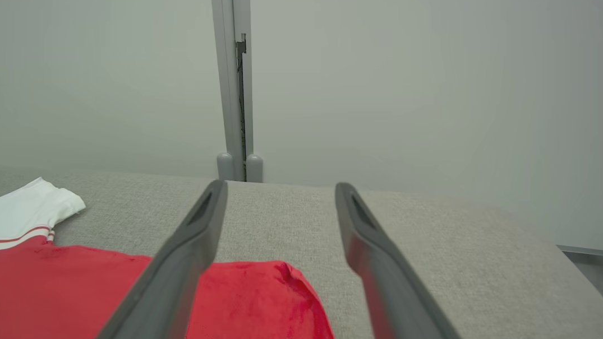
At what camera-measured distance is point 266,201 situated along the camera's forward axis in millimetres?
332

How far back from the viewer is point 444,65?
50.9 centimetres

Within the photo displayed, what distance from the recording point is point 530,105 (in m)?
0.538

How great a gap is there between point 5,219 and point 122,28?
39.7 cm

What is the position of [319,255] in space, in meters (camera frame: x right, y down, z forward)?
(0.017, 0.083, 0.263)

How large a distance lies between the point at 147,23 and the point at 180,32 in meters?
0.062

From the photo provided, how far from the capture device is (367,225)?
0.087m

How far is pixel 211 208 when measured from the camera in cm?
8.7

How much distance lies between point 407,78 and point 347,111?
12.5 cm

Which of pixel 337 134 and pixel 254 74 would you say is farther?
pixel 337 134

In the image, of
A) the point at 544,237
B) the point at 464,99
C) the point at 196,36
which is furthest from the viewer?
the point at 464,99

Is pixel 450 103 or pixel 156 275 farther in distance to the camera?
pixel 450 103

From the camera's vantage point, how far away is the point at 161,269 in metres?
0.064

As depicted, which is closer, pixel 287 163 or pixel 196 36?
pixel 196 36

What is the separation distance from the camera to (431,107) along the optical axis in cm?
55.3

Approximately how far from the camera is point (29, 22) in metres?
0.481

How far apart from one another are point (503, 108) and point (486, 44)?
0.442 feet

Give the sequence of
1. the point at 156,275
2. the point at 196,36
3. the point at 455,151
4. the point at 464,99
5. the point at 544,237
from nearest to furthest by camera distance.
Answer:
the point at 156,275, the point at 544,237, the point at 196,36, the point at 464,99, the point at 455,151

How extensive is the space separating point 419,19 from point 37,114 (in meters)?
0.841

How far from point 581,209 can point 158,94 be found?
3.312ft

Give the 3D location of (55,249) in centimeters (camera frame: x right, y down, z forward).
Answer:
(-22.1, 7.2, 22.4)

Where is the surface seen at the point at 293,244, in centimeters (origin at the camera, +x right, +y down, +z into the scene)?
(-0.8, 7.5, 27.2)

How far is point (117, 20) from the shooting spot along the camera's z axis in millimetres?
482
